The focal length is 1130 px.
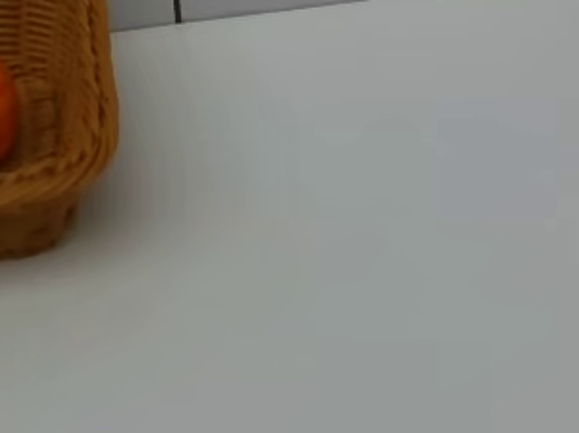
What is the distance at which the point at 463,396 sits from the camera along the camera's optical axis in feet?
1.555

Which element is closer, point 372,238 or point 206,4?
point 372,238

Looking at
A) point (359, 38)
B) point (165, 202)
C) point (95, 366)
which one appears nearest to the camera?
point (95, 366)

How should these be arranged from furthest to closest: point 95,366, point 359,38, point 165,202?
1. point 359,38
2. point 165,202
3. point 95,366

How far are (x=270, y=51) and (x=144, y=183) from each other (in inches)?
5.30

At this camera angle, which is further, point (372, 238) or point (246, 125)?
point (246, 125)

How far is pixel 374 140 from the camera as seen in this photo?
60.8 cm

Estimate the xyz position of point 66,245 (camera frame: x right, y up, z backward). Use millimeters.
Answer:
(-109, -14, -553)

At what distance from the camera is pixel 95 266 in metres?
0.542

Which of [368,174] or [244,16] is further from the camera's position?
[244,16]

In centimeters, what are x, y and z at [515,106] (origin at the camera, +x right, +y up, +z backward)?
(11.9, 5.7, -62.5)

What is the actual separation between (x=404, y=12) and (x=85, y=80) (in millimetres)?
224

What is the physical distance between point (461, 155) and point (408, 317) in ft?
0.391

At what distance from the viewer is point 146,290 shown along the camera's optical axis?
0.528 metres

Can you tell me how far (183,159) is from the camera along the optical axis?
1.978 feet

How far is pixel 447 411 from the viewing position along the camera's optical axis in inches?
18.43

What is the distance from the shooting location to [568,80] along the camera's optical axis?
64.1 centimetres

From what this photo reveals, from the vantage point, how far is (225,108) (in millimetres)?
636

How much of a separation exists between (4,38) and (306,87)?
174mm

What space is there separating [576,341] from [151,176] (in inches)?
9.03

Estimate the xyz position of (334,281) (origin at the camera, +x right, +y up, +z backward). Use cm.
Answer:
(2.1, -3.0, -52.9)

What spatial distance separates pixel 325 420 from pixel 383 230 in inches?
4.76

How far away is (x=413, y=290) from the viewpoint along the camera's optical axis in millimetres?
522
